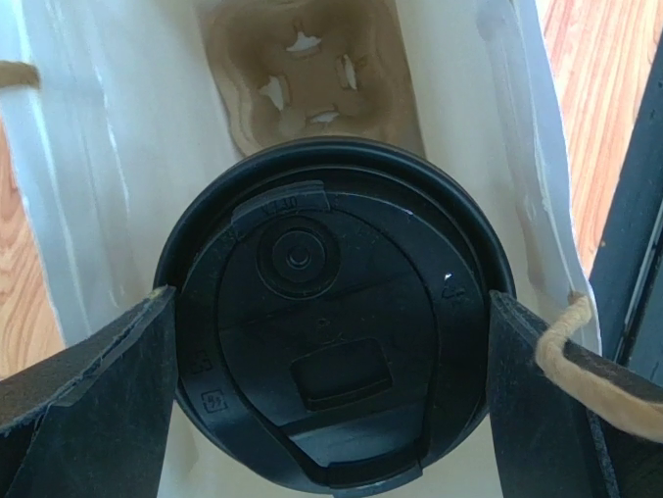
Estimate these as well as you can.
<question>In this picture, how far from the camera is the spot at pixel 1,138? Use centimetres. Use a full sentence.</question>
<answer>The distance from the camera to the spot at pixel 1,138 is 41.0 cm.</answer>
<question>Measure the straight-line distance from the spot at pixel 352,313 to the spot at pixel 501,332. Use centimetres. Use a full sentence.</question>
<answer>The estimated distance from the spot at pixel 501,332 to the spot at pixel 352,313 is 3.2 cm.</answer>
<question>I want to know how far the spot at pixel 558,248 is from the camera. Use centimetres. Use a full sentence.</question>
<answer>Measured from the camera, the spot at pixel 558,248 is 14.8 cm away.</answer>
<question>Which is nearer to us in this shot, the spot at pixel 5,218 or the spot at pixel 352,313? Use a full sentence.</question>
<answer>Between the spot at pixel 5,218 and the spot at pixel 352,313, the one more in the foreground is the spot at pixel 352,313.</answer>
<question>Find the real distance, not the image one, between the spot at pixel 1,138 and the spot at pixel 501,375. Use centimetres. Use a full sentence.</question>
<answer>The real-world distance between the spot at pixel 1,138 and the spot at pixel 501,375 is approximately 38.6 cm.</answer>
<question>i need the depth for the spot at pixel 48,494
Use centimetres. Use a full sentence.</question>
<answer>The spot at pixel 48,494 is at a depth of 7.9 cm.</answer>
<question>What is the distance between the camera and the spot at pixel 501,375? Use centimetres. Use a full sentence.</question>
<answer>Measured from the camera, the spot at pixel 501,375 is 13.2 cm away.</answer>
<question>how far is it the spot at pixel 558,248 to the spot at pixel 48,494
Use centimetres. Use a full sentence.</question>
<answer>The spot at pixel 558,248 and the spot at pixel 48,494 are 11.6 cm apart.</answer>
